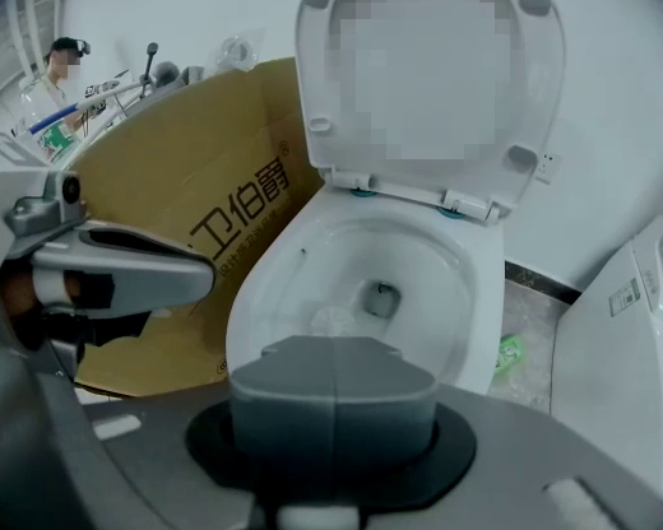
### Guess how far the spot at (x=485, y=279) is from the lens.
Around 22.1 cm.

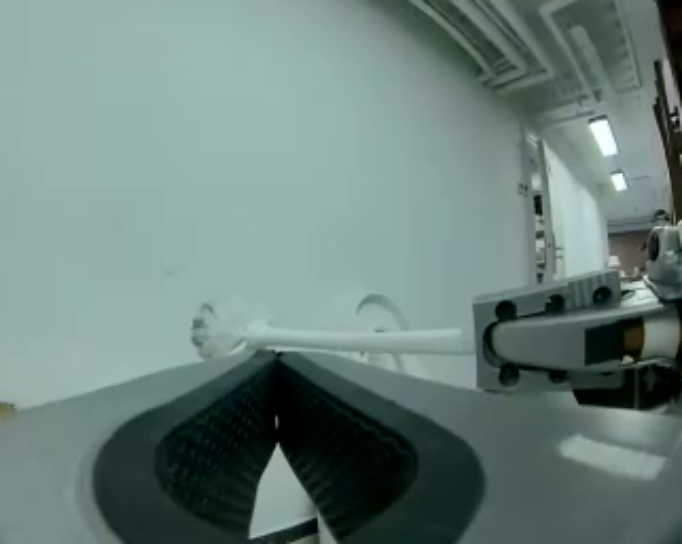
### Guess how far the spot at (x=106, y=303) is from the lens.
Around 68.3 cm.

